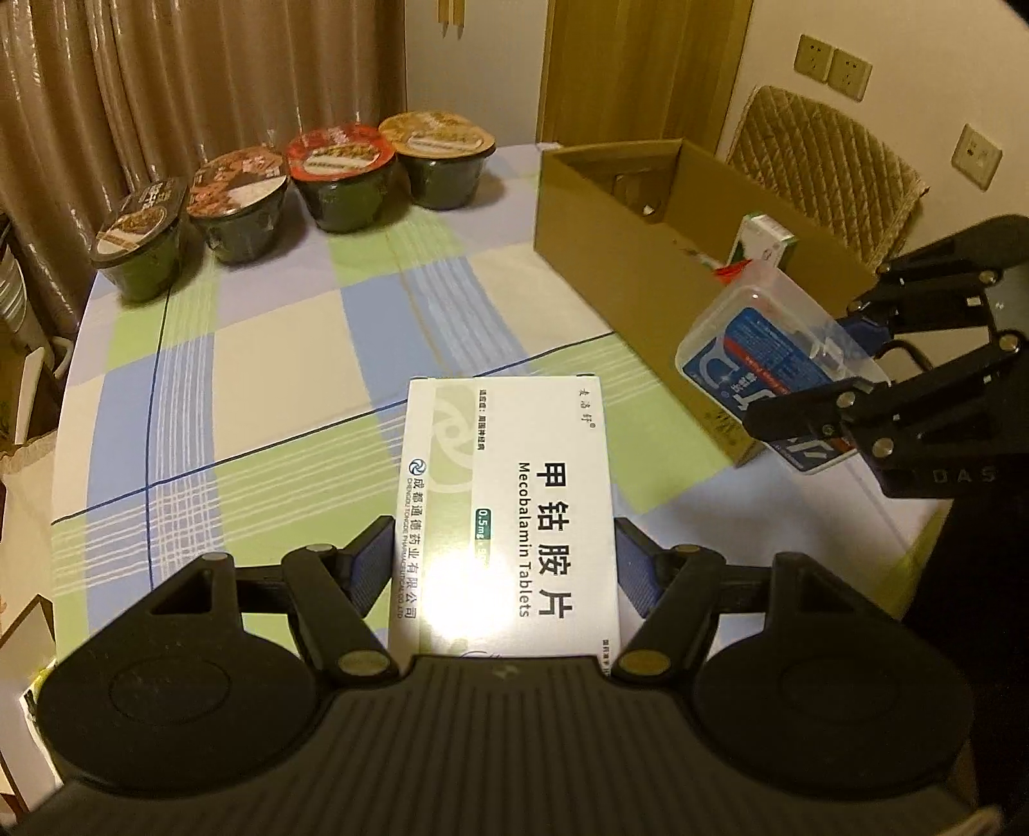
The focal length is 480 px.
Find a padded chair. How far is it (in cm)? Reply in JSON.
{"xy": [830, 168], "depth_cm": 66.0}
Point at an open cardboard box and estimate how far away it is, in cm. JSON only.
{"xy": [618, 258], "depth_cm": 40.3}
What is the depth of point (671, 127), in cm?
84.0
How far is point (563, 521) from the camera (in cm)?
14.6
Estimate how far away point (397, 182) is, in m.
0.622
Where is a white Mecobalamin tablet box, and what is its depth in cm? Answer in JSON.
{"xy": [512, 508], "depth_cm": 14.8}
